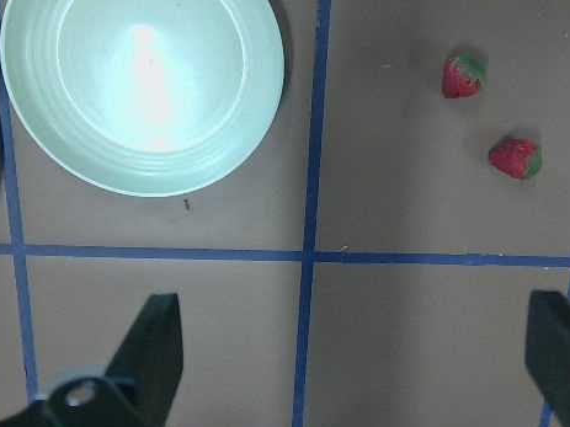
Prompt: Give the sideways, vertical and forward/back distances from the fingertips to the plate at 142,43. Answer in a sentence.
Response: The hand-frame displacement from the fingertips to the plate at 142,43 is 0.141 m to the left, 0.072 m up and 0.277 m forward.

